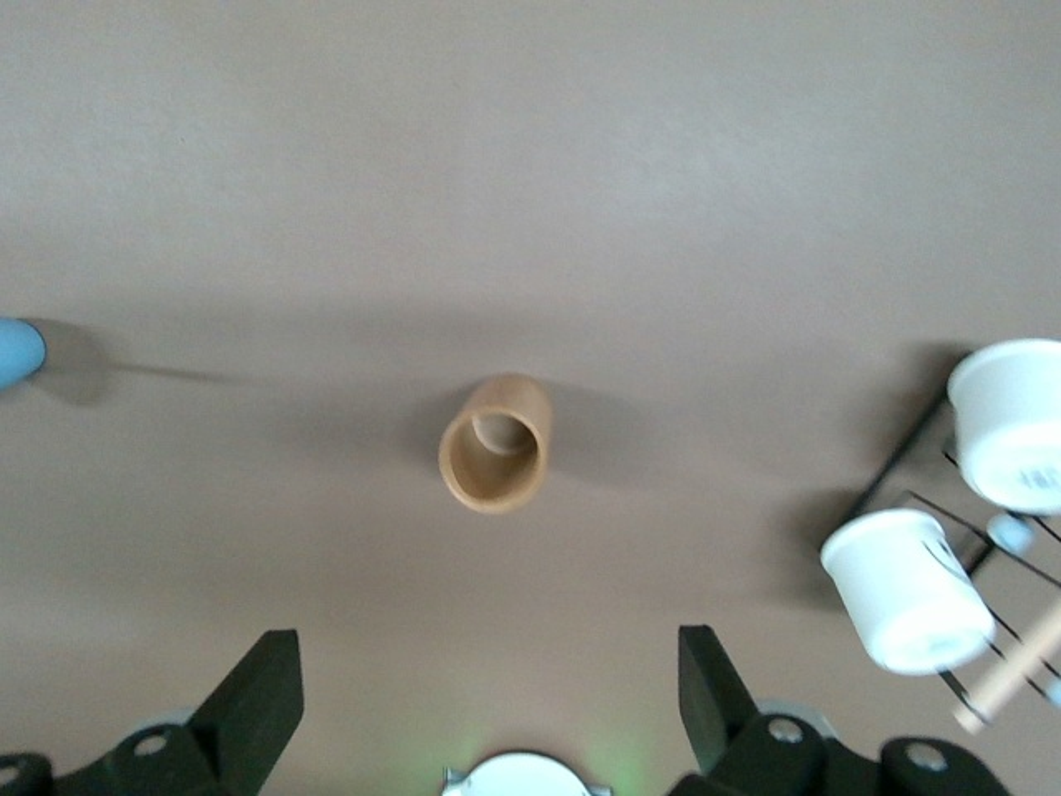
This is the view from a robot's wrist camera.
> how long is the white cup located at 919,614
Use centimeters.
around 12.5 cm
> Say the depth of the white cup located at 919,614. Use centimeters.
Estimated at 43.8 cm.
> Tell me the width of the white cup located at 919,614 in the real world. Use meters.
About 0.084 m across.
